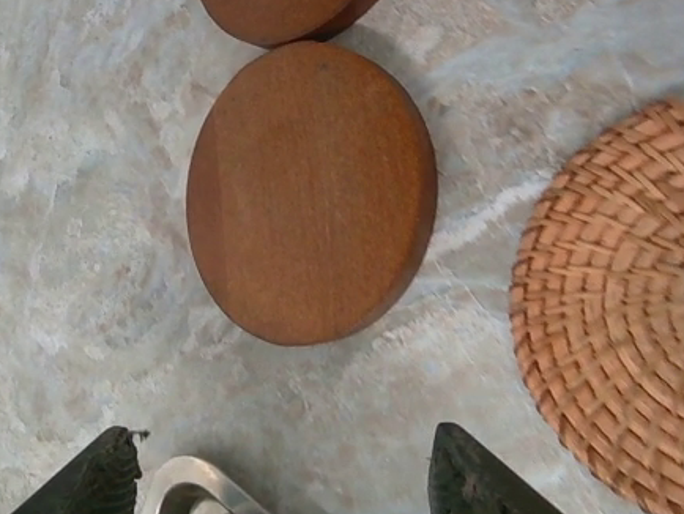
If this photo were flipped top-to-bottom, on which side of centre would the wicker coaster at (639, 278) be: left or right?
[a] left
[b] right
[b]
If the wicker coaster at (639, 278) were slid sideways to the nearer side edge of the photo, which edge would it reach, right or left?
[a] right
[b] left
[a]
